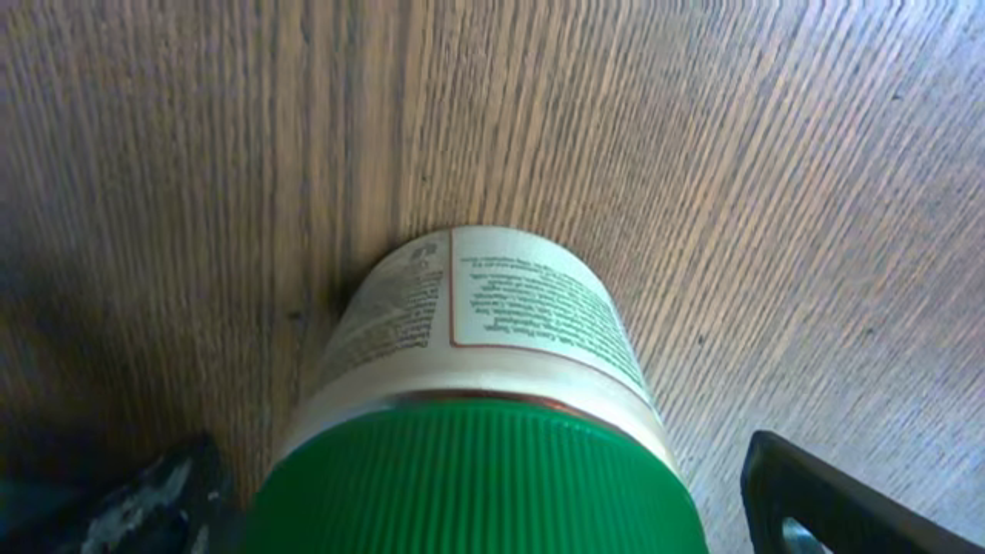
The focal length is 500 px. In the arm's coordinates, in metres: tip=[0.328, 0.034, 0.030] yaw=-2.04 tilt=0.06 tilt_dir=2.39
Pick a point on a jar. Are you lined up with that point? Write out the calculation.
Jar: at (493, 331)
Spot straight below the gripper: (491, 336)
Error right in the image ~ 0.001 m
Error up in the image ~ 0.034 m
Image right, in the arm's axes = (cos(yaw), sin(yaw)) = (cos(-2.04), sin(-2.04)) = (-0.452, -0.892)
Image up, in the arm's axes = (-sin(yaw), cos(yaw)) = (0.892, -0.452)
Move = error right * image right + error up * image up = 0.001 * (-0.452, -0.892) + 0.034 * (0.892, -0.452) = (0.030, -0.016) m
New position = tip + move = (0.328, 0.034) + (0.030, -0.016) = (0.358, 0.018) m
Length of the move = sqrt(0.030**2 + (-0.016)**2) = 0.034 m
Lined up (within 0.02 m)? 0.034 >= 0.02, so no
